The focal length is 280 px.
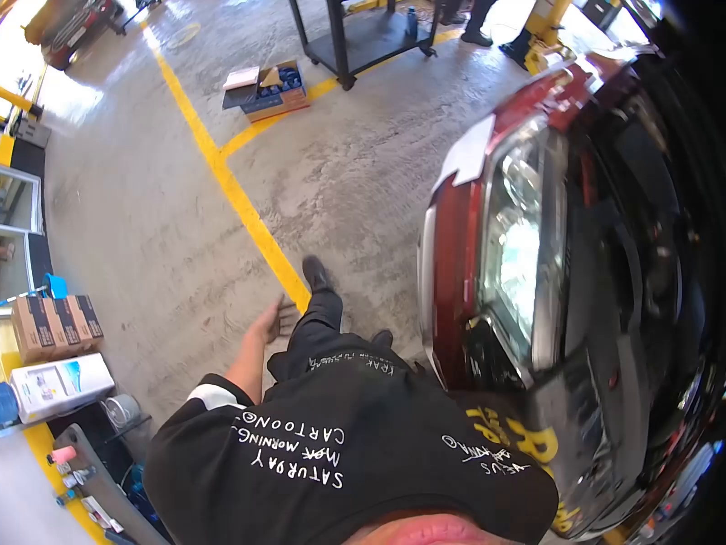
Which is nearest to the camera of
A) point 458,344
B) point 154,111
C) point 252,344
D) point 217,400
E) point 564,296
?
point 217,400

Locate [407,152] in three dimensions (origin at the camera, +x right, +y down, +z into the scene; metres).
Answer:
(0.278, -0.702, 1.532)

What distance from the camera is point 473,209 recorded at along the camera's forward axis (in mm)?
591

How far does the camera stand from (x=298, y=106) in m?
1.491

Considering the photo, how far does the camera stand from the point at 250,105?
4.335 ft

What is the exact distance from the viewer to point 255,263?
1499 millimetres

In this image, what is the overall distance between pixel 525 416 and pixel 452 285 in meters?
0.360

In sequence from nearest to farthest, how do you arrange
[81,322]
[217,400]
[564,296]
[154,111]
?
1. [217,400]
2. [564,296]
3. [81,322]
4. [154,111]

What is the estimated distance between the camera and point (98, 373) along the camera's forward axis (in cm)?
132.6

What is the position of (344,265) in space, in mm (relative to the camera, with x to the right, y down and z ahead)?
(-100, -36, 1487)

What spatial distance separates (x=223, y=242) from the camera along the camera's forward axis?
1.492m

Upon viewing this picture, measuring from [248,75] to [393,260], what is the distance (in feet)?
4.720

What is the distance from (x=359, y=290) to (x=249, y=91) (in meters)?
1.368

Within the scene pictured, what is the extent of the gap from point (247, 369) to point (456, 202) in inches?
23.99

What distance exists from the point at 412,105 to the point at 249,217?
1.244 m

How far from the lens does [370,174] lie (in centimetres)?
150.6

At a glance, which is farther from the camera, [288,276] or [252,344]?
[288,276]

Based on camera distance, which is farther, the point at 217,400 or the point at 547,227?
the point at 547,227

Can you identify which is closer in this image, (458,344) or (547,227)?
(547,227)

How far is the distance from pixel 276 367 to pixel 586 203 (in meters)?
0.732

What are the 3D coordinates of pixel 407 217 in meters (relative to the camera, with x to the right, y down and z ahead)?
(0.243, -0.297, 1.494)

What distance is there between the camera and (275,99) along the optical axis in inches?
53.53

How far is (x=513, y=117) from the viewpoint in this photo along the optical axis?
48.8cm
